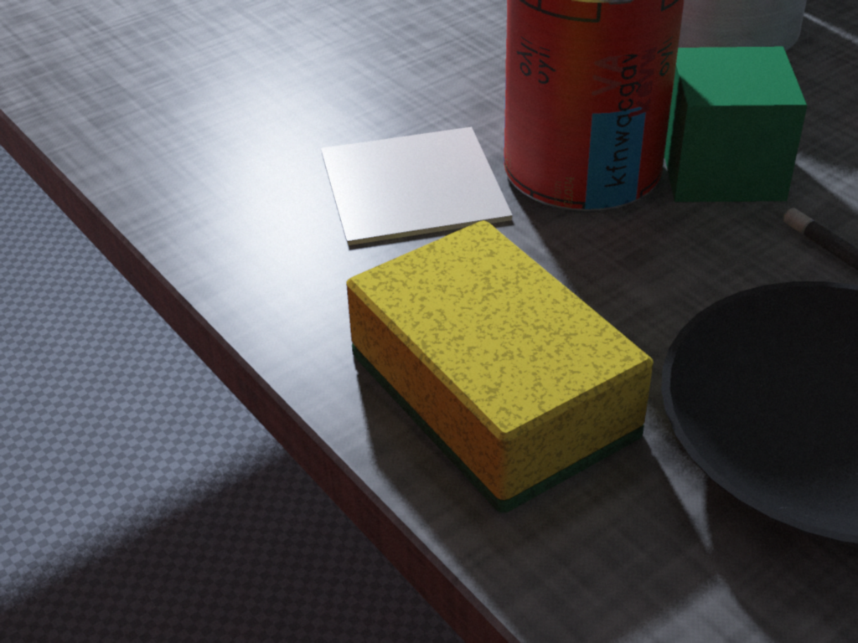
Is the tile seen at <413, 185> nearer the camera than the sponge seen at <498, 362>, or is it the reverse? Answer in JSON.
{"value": "sponge"}
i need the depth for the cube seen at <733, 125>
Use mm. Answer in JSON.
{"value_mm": 524}
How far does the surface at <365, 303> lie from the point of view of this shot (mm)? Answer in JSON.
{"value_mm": 447}
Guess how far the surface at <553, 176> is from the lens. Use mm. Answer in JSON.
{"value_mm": 535}
